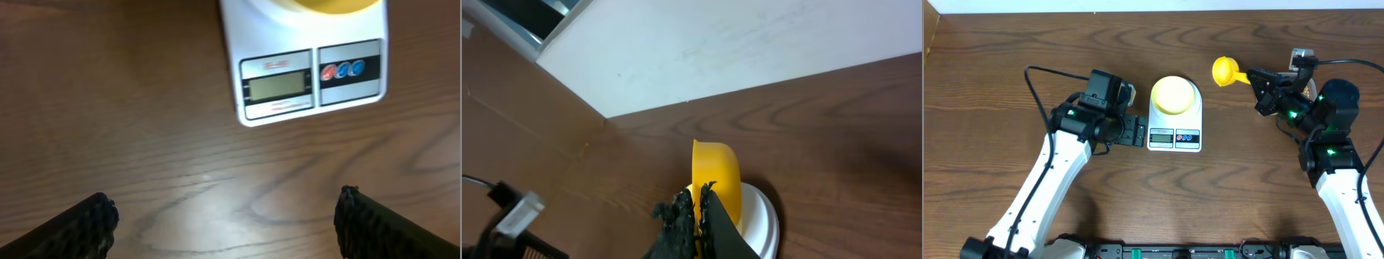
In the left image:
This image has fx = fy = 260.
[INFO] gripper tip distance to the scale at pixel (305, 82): 0.173 m
